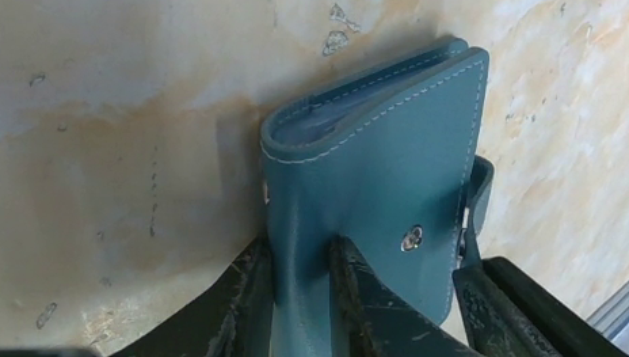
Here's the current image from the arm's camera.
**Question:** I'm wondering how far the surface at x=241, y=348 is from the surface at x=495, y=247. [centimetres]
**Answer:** I'd say 18.0 cm.

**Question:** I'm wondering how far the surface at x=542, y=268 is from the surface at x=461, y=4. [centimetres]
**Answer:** I'd say 20.3 cm.

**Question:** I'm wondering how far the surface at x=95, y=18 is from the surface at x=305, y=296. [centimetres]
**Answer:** I'd say 8.4 cm.

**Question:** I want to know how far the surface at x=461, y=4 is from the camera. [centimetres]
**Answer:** It's roughly 16.5 cm from the lens.

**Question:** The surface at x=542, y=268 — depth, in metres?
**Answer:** Roughly 0.323 m from the viewpoint.

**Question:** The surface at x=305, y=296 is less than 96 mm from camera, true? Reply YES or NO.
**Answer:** NO.

